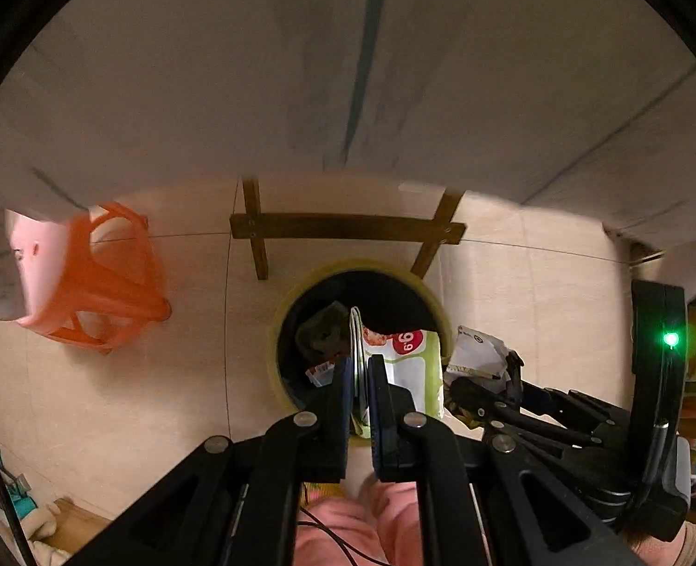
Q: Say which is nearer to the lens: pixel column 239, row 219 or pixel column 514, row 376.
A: Pretty sure it's pixel column 514, row 376.
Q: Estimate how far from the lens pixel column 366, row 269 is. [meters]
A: Roughly 0.369m.
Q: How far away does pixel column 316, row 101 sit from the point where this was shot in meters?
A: I'd say 0.065m.
